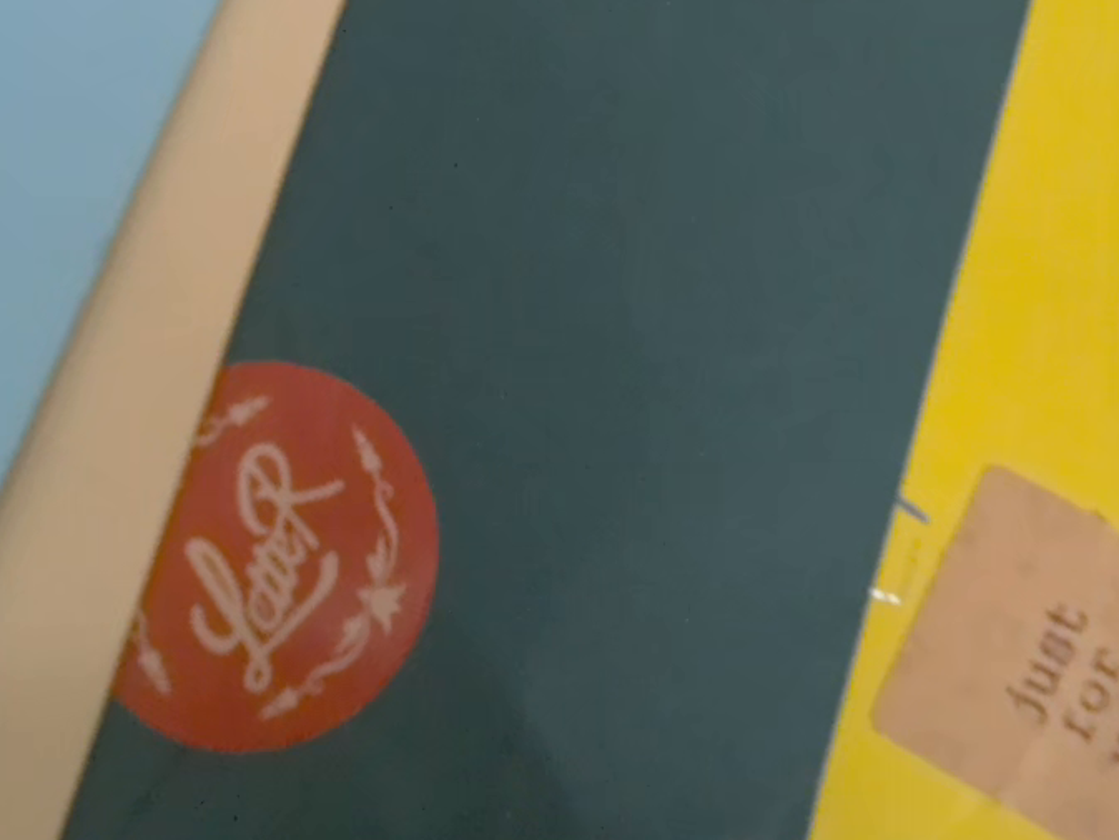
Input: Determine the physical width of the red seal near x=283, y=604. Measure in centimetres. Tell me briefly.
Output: Edge to edge, the red seal near x=283, y=604 spans 2 centimetres.
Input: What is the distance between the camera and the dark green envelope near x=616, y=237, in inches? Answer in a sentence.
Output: From where the picture was taken, the dark green envelope near x=616, y=237 is about 4 inches away.
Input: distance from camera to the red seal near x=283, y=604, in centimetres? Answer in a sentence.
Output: The distance between the lens and the red seal near x=283, y=604 is 9 centimetres.
